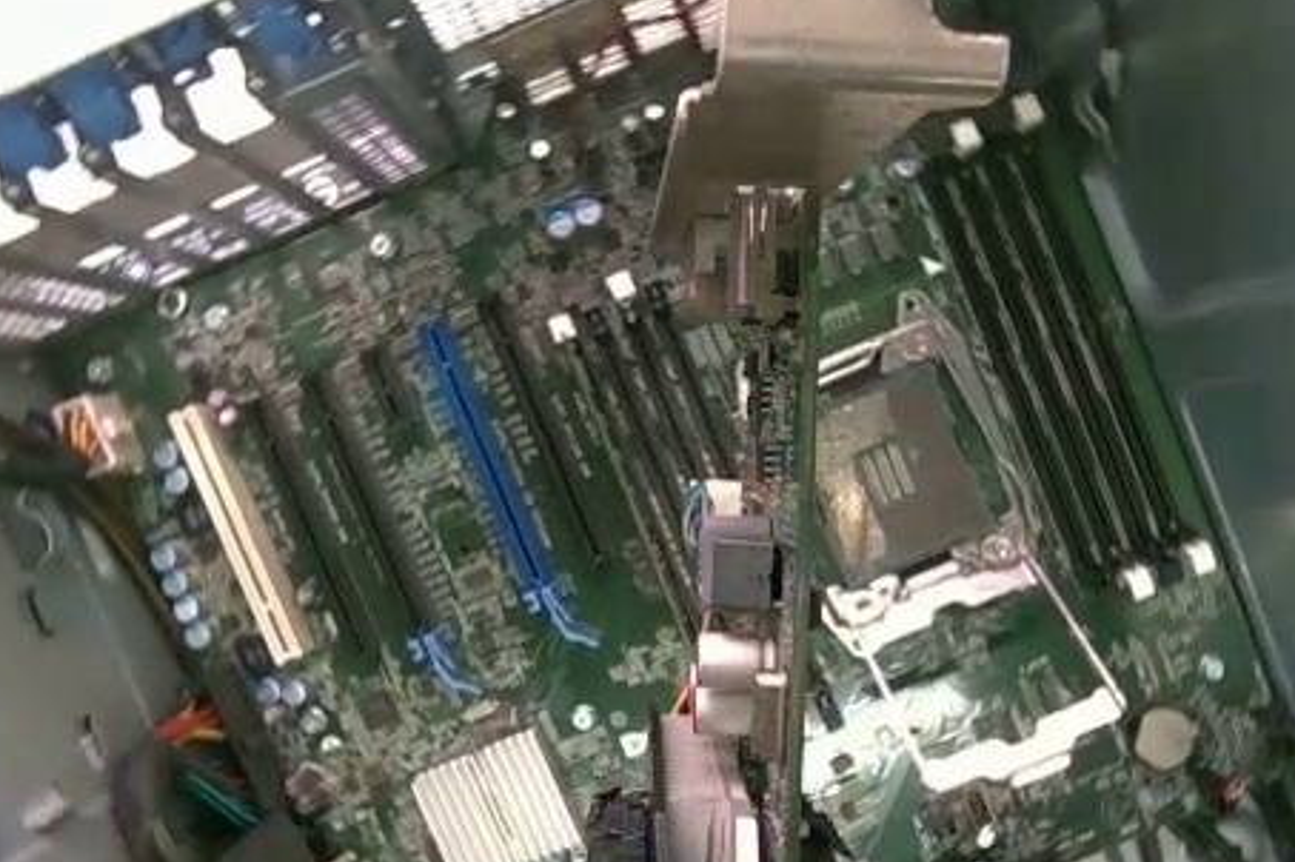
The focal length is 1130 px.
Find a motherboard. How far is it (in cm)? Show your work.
Pixel: (437, 426)
Endpoints: (239, 676), (1144, 359)
Apparent size = sqrt((1144 - 239)^2 + (676 - 359)^2) = 959 px
Physical size ≈ 31.0 cm
Distance from the camera = focal length * physical size / apparent size = 1130 * 31.0 / 959 = 36.5 cm
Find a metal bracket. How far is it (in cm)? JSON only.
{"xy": [837, 52], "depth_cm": 9.2}
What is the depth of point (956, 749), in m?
0.363
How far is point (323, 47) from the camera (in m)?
0.246
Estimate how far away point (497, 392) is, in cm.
36.0
